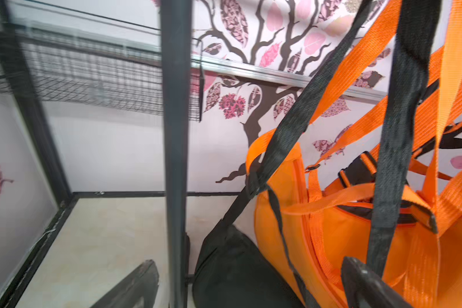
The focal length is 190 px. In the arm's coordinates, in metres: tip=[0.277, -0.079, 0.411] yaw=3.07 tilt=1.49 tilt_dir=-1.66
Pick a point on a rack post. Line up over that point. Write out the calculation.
Rack post: pixel (169, 33)
Where the gripper would land: below the picture
Gap right in the picture: about -0.065 m
Gap up in the picture: about 0.083 m
Picture right, in the arm's axes = (cos(yaw), sin(yaw)) = (cos(3.07), sin(3.07)) = (-0.997, 0.072)
Picture up, in the arm's axes = (-sin(yaw), cos(yaw)) = (-0.072, -0.997)
Move = gap right * picture right + gap up * picture up = -0.065 * (-0.997, 0.072) + 0.083 * (-0.072, -0.997) = (0.059, -0.087) m
Target = tip + move = (0.277, -0.079) + (0.059, -0.087) = (0.336, -0.166) m
Distance to move = sqrt(0.059^2 + (-0.087)^2) = 0.105 m
Lined up before moving (within 0.02 m)? 0.105 >= 0.02, so no
